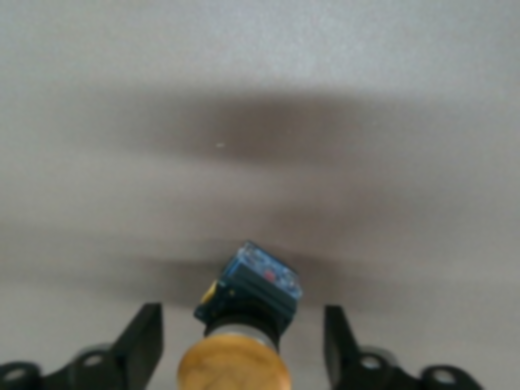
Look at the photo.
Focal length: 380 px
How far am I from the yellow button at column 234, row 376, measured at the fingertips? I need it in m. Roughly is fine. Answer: 0.04
